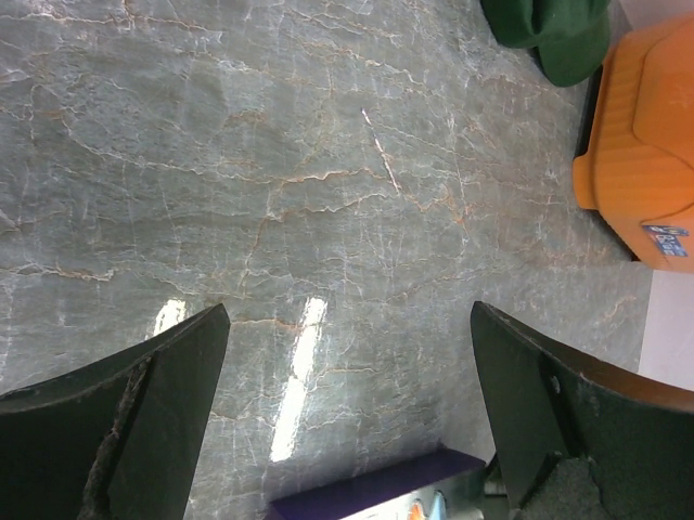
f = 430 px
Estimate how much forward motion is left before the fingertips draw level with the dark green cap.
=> Around 316 millimeters
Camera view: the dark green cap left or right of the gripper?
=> Right
